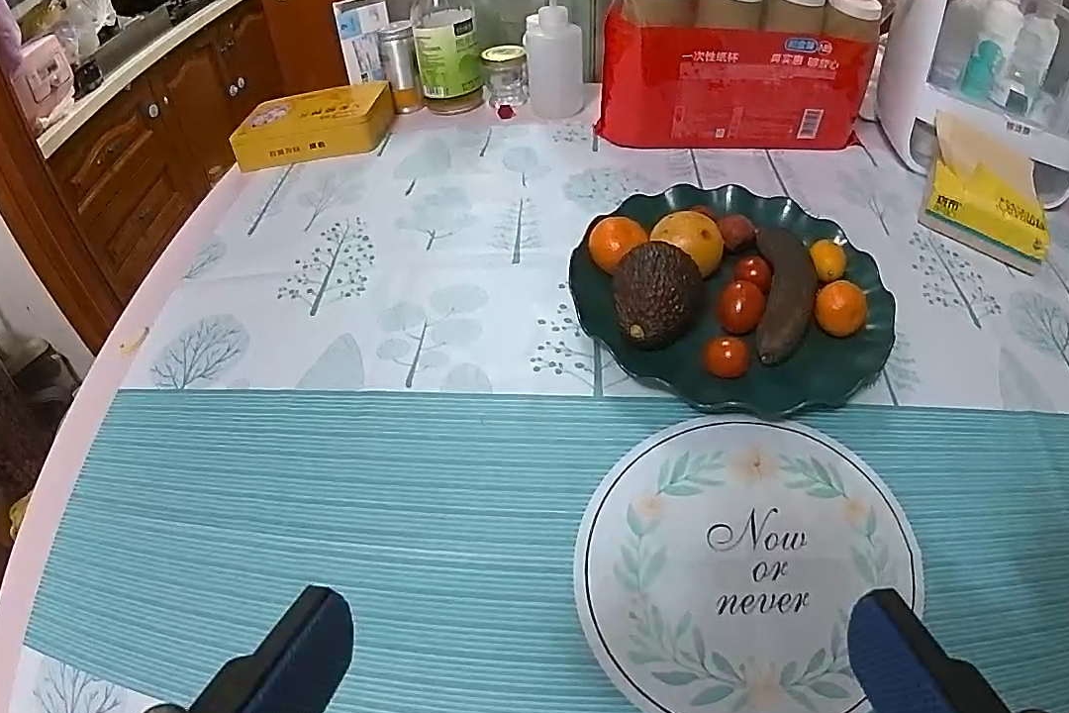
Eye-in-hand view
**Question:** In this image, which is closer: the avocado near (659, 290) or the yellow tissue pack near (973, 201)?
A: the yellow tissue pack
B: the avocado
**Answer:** B

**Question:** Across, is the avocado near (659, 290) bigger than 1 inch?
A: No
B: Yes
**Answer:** B

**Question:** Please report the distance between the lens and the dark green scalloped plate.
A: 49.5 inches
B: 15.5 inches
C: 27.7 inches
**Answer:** B

